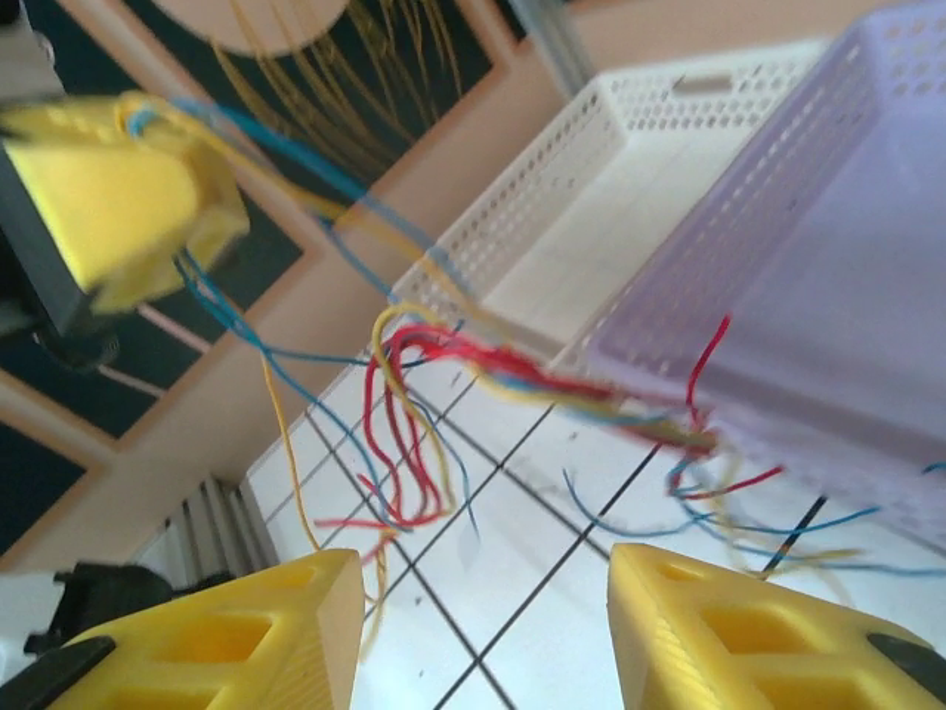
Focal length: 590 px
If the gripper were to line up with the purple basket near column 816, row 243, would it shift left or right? Right
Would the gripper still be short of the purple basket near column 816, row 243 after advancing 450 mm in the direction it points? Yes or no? No
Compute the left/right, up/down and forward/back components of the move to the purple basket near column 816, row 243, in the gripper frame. 239 mm right, then 35 mm down, then 335 mm forward
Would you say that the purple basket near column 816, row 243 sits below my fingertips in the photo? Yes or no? No
